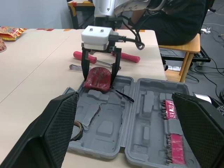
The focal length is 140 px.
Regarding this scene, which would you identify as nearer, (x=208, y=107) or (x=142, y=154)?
(x=208, y=107)

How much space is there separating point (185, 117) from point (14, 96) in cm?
36.8

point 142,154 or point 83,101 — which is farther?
point 83,101

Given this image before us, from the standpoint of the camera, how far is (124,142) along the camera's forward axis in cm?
22.0

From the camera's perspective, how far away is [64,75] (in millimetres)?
383

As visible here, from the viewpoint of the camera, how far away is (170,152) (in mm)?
207

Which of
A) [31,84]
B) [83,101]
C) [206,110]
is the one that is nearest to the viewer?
[206,110]

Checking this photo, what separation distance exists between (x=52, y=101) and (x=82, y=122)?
185 mm

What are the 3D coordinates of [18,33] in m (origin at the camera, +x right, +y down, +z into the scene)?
(-0.413, -0.222, 0.587)

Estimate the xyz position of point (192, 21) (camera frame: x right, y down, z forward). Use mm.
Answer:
(469, -376, 812)

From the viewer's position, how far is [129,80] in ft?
1.116

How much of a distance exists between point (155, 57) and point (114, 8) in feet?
0.763

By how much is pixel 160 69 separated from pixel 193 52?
2.144 feet

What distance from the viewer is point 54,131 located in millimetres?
63

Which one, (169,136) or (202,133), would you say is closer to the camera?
(202,133)

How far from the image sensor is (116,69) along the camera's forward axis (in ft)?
1.052

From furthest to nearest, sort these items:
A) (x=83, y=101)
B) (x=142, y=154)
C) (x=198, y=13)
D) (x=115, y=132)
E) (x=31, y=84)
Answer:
(x=198, y=13)
(x=31, y=84)
(x=83, y=101)
(x=115, y=132)
(x=142, y=154)

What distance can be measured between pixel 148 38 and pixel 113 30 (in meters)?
0.310

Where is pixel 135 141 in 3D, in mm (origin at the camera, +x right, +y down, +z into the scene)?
(36, 91, 220)

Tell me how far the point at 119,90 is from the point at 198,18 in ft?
2.614

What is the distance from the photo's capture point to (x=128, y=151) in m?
0.203

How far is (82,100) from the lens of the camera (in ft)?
0.957

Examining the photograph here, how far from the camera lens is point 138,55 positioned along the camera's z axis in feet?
1.532
